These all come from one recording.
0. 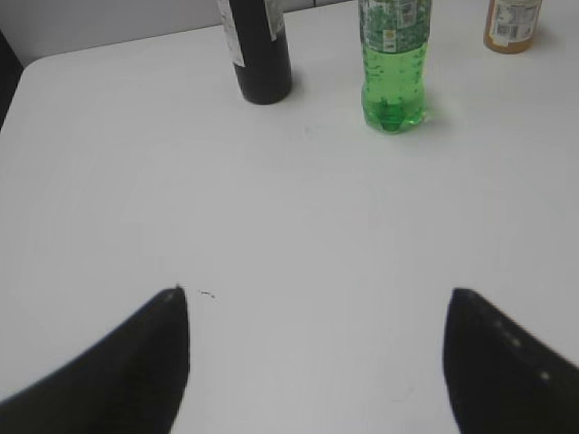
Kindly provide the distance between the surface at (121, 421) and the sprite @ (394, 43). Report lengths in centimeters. 38.5 cm.
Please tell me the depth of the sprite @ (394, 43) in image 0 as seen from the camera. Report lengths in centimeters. 40.7 cm.
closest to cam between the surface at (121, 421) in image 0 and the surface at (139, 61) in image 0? The surface at (121, 421) in image 0.
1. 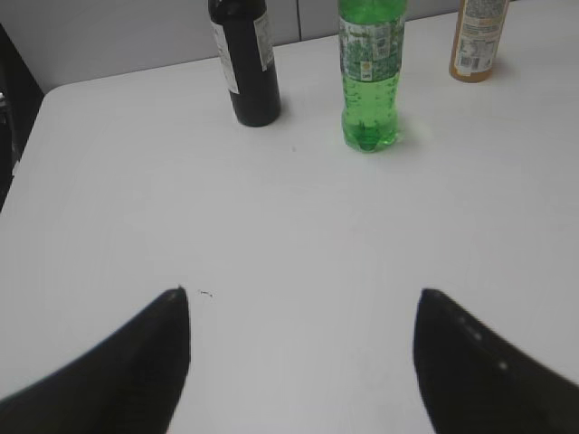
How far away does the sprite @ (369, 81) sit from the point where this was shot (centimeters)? 42.3 cm.
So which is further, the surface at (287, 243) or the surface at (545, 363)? The surface at (287, 243).
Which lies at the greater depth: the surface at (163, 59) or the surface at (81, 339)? The surface at (163, 59).
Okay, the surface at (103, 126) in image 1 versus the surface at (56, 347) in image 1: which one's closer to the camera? The surface at (56, 347) in image 1.
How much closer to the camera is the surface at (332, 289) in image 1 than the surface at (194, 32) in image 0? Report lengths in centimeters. 26.9 cm.
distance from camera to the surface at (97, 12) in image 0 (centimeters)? 62.5 cm.
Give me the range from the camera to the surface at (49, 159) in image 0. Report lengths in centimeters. 52.1 cm.
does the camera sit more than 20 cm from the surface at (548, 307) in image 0 Yes.
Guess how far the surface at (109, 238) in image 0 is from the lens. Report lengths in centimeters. 44.8 cm.
